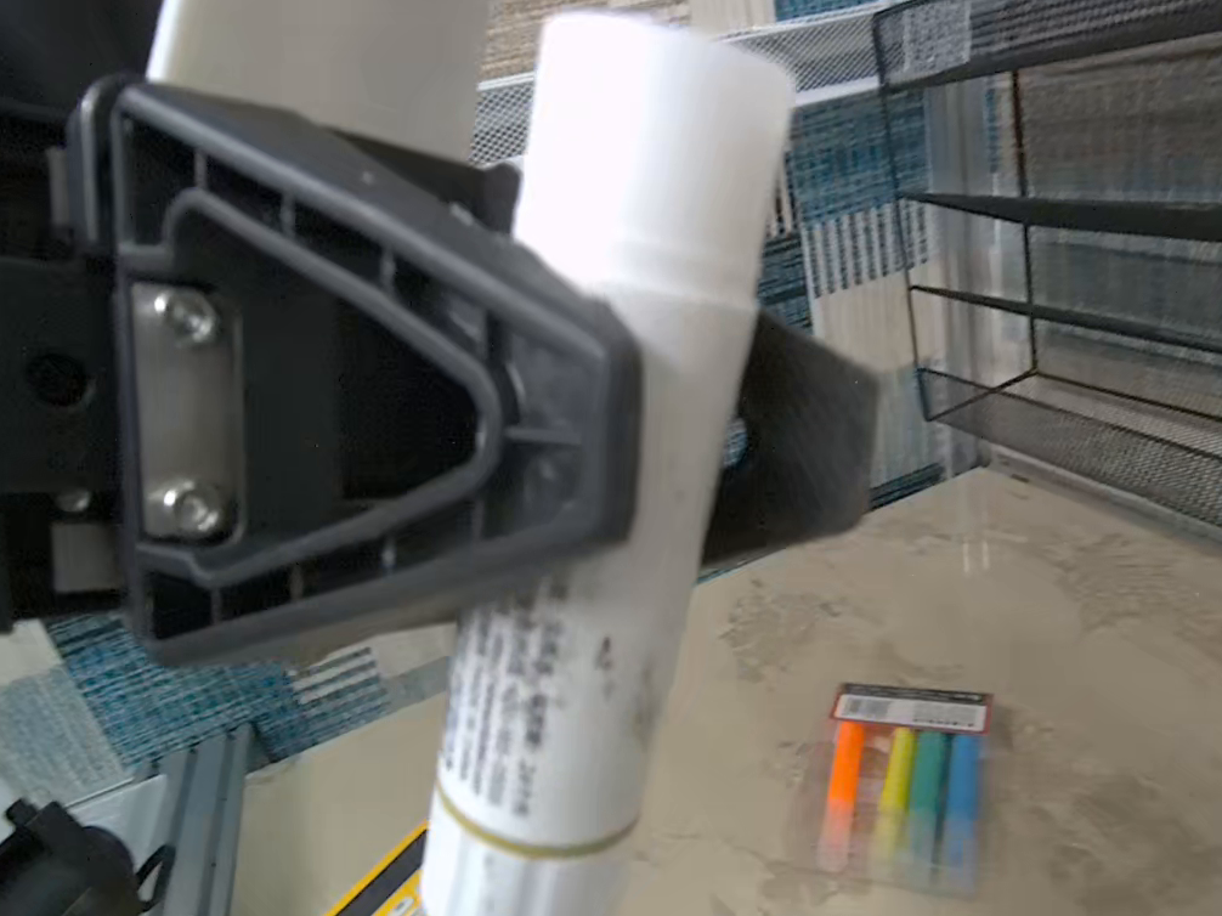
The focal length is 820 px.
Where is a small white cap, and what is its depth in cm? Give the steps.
Position in the image: (512, 905)
Edges: (422, 869), (613, 910)
Size in pixels = √((613 − 422)² + (910 − 869)²) = 195 px
Real size ≈ 2.2 cm
Depth = focal length × real size ÷ size in pixels = 820 × 2.2 ÷ 195 = 9.3 cm
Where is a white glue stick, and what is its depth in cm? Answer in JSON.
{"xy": [657, 111], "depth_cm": 6.8}
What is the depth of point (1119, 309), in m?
0.654
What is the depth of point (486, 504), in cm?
7.1
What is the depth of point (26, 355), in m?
0.101
